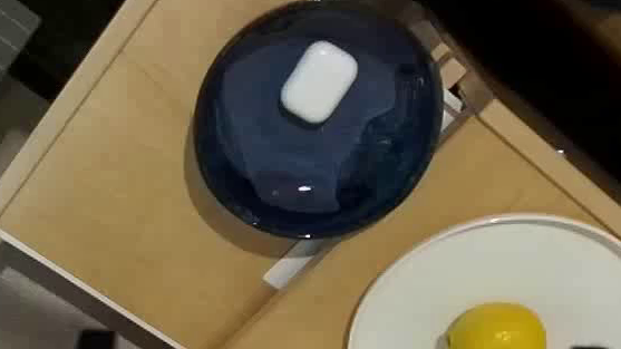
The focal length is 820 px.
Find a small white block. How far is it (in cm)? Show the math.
Location: (319, 80)
Endpoints: (297, 116), (340, 48)
Span in pixels = sqrt((340 - 297)^2 + (116 - 48)^2) = 80 px
Real span ≈ 6.2 cm
Depth = focal length * real span / span in pixels = 820 * 6.2 / 80 = 63.5 cm
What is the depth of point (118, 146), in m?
0.70
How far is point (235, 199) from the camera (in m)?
0.67
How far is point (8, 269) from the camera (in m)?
0.94
